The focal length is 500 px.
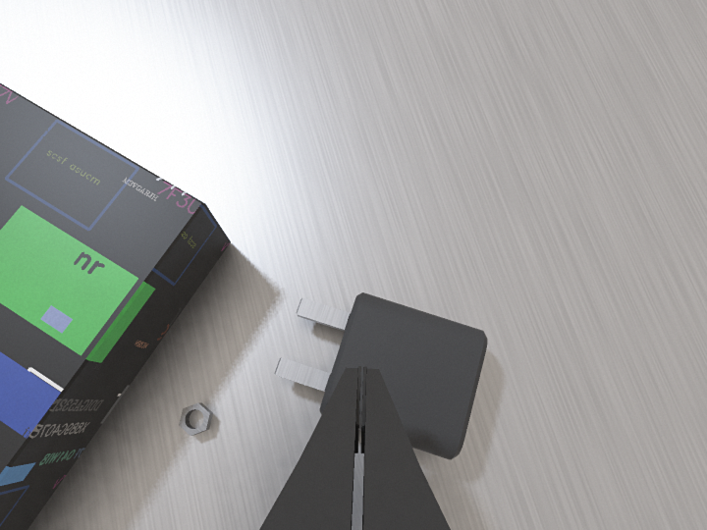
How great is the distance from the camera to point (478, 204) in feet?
0.67

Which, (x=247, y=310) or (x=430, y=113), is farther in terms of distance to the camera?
(x=430, y=113)

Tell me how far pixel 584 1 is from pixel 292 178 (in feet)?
0.53

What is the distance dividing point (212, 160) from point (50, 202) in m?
0.07

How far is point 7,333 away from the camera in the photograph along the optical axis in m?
0.14

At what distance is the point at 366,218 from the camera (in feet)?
0.66

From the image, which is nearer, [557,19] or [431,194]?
[431,194]

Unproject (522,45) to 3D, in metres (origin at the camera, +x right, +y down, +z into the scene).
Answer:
(0.076, -0.099, 0.225)

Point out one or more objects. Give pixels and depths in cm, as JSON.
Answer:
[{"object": "charger", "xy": [408, 363], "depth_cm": 16.4}, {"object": "nut", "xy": [186, 419], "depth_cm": 17.4}]

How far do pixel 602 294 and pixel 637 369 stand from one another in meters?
0.03

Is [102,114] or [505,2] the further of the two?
[505,2]

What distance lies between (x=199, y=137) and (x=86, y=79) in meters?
0.06

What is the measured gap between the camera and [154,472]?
17.2 centimetres

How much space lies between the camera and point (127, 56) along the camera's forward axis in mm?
218

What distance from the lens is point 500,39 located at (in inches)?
8.87

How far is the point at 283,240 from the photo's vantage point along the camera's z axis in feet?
0.65

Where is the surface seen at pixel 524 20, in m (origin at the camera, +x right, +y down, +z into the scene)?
(0.079, -0.112, 0.229)

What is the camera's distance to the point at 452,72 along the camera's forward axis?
0.22 m
